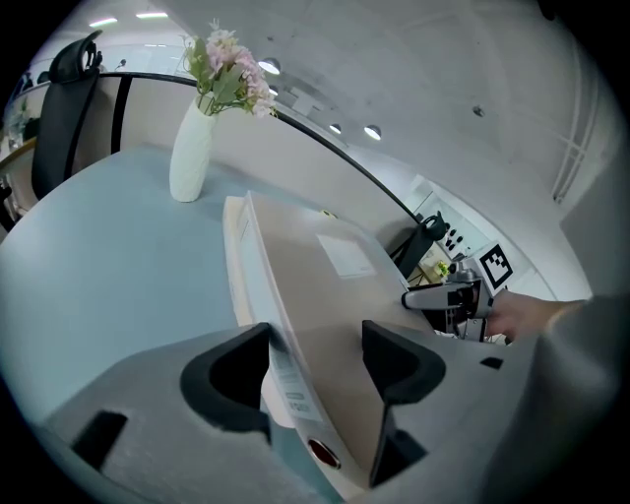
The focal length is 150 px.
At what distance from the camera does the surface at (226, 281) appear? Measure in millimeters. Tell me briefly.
In camera coordinates, the surface at (226, 281) has a depth of 196 mm.

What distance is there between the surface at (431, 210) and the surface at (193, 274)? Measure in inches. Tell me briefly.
The 3D distance between the surface at (431, 210) and the surface at (193, 274) comes to 242.3 in.

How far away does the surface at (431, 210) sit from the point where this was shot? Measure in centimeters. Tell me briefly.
Looking through the camera, the surface at (431, 210) is about 433.4 cm away.

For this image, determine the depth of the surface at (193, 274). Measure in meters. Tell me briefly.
Along the camera's viewing axis, the surface at (193, 274) is 0.172 m out.

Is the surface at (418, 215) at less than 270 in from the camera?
yes

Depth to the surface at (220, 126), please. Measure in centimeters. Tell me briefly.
The estimated depth of the surface at (220, 126) from the camera is 36.5 cm.

